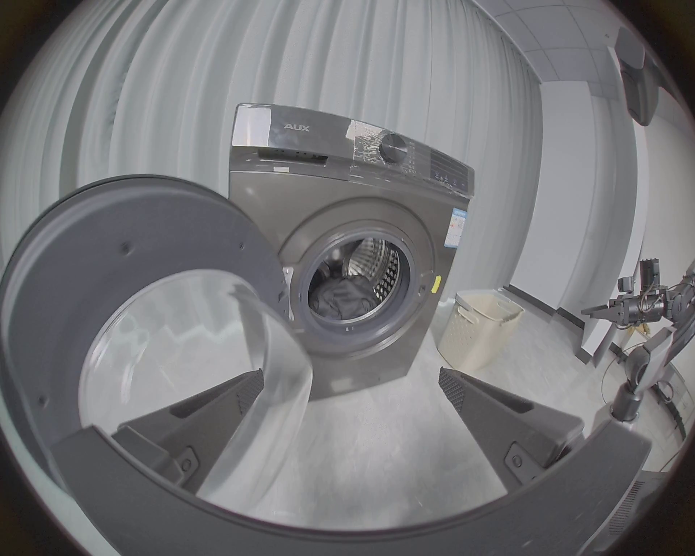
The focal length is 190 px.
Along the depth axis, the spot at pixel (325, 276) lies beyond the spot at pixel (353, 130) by 41.8 centimetres.
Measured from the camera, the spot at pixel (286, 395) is 27.5 centimetres away.
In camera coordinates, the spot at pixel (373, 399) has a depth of 65.3 centimetres.
